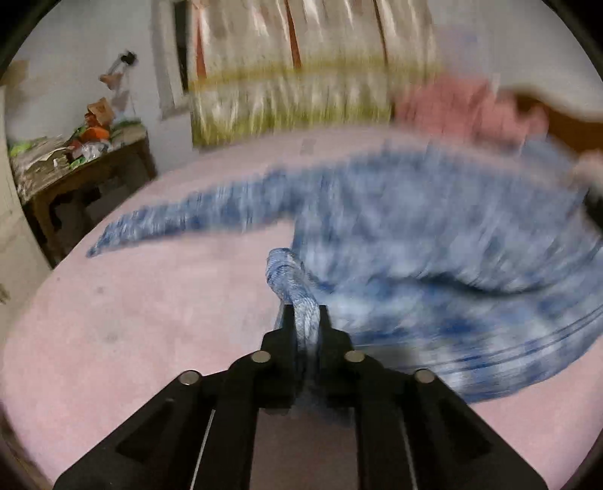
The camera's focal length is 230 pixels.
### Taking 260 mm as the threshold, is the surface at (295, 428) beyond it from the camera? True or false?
False.

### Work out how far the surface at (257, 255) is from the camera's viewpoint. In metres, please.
0.258 m.

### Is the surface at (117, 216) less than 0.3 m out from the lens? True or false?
False.

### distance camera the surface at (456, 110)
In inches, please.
30.5 in.

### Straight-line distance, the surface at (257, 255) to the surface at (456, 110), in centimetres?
118.1 cm.

